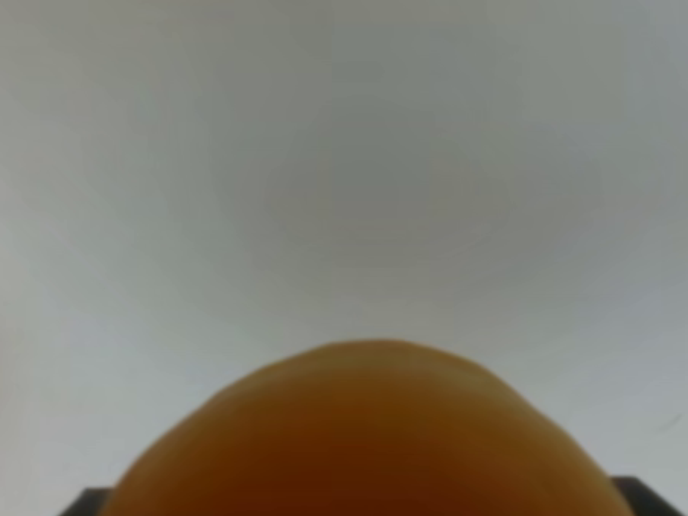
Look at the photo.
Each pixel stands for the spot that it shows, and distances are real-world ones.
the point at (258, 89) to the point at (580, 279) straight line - 3 inches.
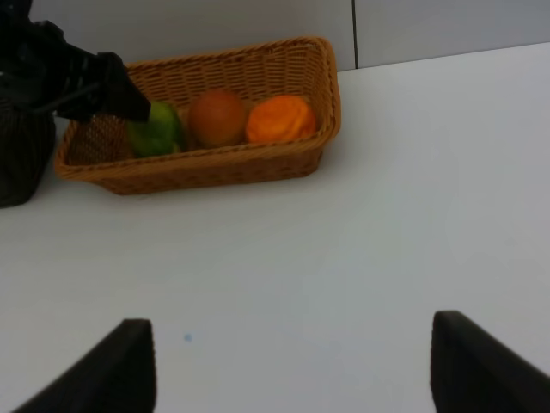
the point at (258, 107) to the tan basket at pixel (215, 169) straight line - 3 inches.
